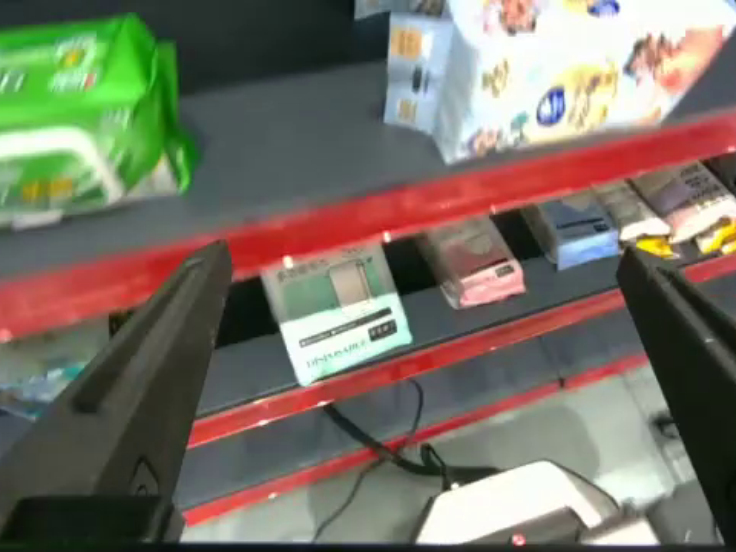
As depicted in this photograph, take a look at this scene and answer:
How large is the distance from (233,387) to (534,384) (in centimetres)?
74.6

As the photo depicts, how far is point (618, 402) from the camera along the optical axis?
1.28m

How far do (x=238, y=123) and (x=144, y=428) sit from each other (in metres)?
0.38

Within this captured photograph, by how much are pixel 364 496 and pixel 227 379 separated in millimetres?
576

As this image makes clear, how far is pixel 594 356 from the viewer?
122.2 cm

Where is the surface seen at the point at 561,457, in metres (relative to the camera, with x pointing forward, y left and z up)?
(1.213, -0.477, -0.447)

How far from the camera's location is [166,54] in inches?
12.18

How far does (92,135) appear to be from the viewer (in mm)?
300

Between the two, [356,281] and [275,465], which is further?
[275,465]

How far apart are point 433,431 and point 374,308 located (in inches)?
20.23

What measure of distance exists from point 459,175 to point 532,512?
0.78 m

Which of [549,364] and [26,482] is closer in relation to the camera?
[26,482]

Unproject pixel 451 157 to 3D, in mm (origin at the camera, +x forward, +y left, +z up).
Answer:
(396, -66, 93)

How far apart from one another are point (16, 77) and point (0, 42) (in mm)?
34

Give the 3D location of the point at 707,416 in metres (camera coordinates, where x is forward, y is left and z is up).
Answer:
(0.091, -0.063, -0.026)

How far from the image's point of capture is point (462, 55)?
1.077 feet

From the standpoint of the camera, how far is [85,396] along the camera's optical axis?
8.3 cm

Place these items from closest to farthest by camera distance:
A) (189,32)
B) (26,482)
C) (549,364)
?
(26,482) < (189,32) < (549,364)

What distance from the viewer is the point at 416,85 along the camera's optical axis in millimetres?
375

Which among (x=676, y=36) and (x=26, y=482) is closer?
(x=26, y=482)

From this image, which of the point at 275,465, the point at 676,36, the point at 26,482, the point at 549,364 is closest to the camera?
the point at 26,482

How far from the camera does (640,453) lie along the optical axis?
4.056 ft

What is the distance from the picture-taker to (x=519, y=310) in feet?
2.69
